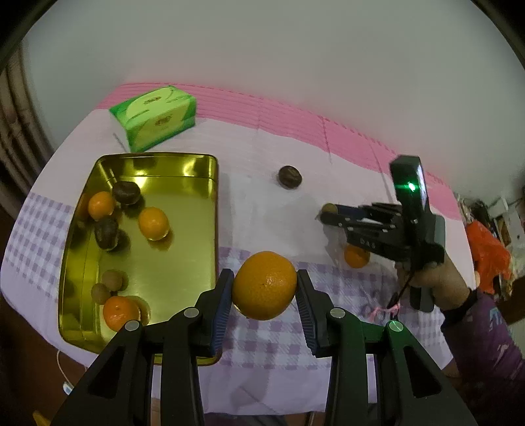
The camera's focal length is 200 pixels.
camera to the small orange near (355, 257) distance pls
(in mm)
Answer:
256 mm.
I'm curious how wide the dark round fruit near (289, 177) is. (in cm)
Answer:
4.0 cm.
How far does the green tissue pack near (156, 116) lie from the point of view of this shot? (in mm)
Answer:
243 mm.
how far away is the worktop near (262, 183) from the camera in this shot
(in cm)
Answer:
30.0 cm.
